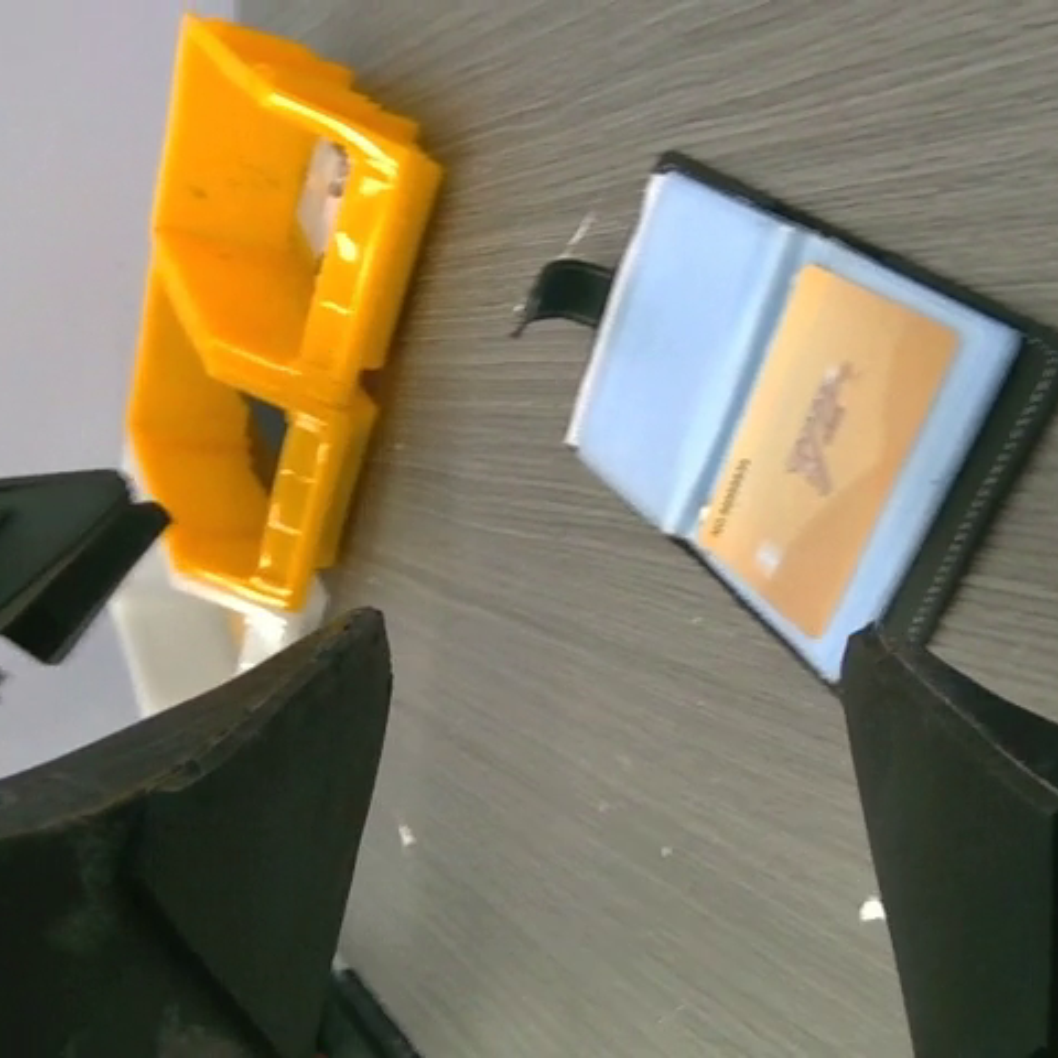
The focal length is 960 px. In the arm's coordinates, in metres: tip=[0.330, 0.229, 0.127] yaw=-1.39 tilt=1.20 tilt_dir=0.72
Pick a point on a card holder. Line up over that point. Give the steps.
Card holder: pixel (818, 397)
Where the gripper would land: (1003, 622)
Offset right in the image ≈ -0.044 m
Offset up in the image ≈ 0.057 m
Image right, in the arm's axes = (cos(yaw), sin(yaw)) = (cos(-1.39), sin(-1.39)) = (0.180, -0.984)
Image up, in the arm's axes = (-sin(yaw), cos(yaw)) = (0.984, 0.180)
Move = offset right · image right + offset up · image up = -0.044 · (0.180, -0.984) + 0.057 · (0.984, 0.180) = (0.048, 0.054) m
Goal = tip + move = (0.330, 0.229) + (0.048, 0.054) = (0.378, 0.283) m
Length of the move = √(0.048² + 0.054²) = 0.072 m
Lined up to begin with (within 0.02 m)? 0.072 ≥ 0.02, so no
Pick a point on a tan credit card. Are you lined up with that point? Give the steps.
Tan credit card: pixel (858, 358)
Where the gripper would land: (1003, 622)
Offset right in the image ≈ -0.031 m
Offset up in the image ≈ 0.065 m
Image right, in the arm's axes = (cos(yaw), sin(yaw)) = (cos(-1.39), sin(-1.39)) = (0.180, -0.984)
Image up, in the arm's axes = (-sin(yaw), cos(yaw)) = (0.984, 0.180)
Move = offset right · image right + offset up · image up = -0.031 · (0.180, -0.984) + 0.065 · (0.984, 0.180) = (0.058, 0.042) m
Goal = tip + move = (0.330, 0.229) + (0.058, 0.042) = (0.388, 0.271) m
Length of the move = √(0.058² + 0.042²) = 0.072 m
Lined up (within 0.02 m)? 0.072 ≥ 0.02, so no
